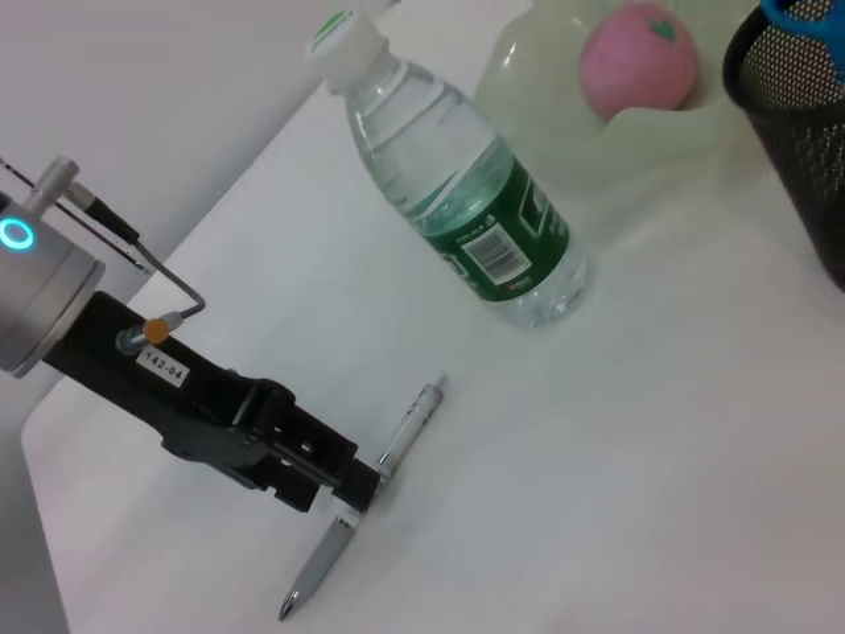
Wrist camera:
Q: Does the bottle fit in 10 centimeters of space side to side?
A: Yes
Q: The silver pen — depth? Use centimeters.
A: ~39.8 centimeters
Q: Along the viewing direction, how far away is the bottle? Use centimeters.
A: ~35.0 centimeters
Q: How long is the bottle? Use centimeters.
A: ~17.8 centimeters
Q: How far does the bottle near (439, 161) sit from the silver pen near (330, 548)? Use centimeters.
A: ~19.6 centimeters
